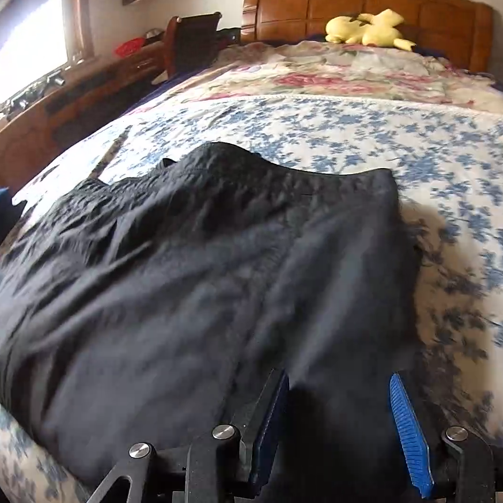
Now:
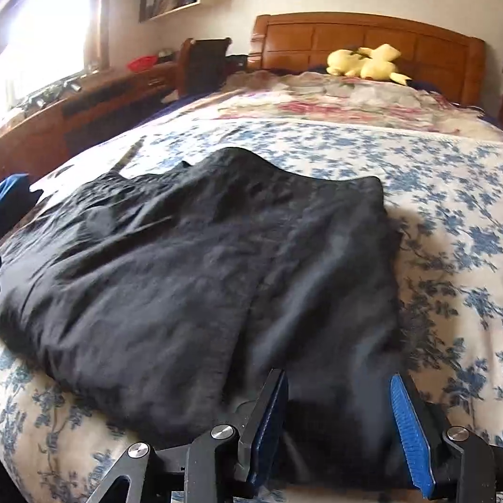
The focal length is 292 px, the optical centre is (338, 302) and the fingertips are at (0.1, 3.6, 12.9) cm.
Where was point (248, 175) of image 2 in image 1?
[236, 180]
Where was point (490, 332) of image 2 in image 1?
out of view
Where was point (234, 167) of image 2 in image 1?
[217, 172]
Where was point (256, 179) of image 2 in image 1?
[246, 184]
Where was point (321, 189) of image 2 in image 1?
[324, 189]
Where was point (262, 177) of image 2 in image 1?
[252, 180]
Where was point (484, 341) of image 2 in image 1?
out of view
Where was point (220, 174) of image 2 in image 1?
[201, 182]
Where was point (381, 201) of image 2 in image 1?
[395, 199]
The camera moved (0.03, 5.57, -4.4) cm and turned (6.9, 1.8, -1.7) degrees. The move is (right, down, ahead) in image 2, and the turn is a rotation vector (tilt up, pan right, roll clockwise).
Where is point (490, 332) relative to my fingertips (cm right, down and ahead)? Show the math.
Match in image 1: out of view, so can't triangulate
Depth by eye ~ 21.9 cm
Right of the camera ~ 12.7 cm
Down from the camera ~ 2.5 cm
Offset = (right, down, depth) - fingertips = (12.7, 2.5, 21.9) - (0.1, 3.6, 12.9) = (12.6, -1.1, 9.0) cm
Between the fingers? no
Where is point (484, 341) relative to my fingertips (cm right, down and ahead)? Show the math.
Match in image 1: out of view, so can't triangulate
Depth by eye ~ 21.1 cm
Right of the camera ~ 11.7 cm
Down from the camera ~ 3.1 cm
Offset = (right, down, depth) - fingertips = (11.7, 3.1, 21.1) - (0.1, 3.6, 12.9) = (11.6, -0.5, 8.2) cm
Between the fingers? no
